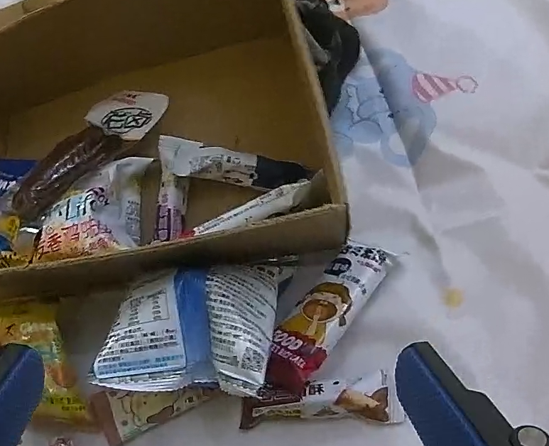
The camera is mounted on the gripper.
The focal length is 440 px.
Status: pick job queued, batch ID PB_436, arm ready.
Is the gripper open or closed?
Wide open

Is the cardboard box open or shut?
Open at the top

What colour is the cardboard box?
The cardboard box is brown.

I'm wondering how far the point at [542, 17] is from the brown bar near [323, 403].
Around 34.2 centimeters

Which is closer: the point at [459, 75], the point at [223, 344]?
The point at [223, 344]

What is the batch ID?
The batch ID is PB_436.

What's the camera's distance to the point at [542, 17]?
Around 29.0 centimeters

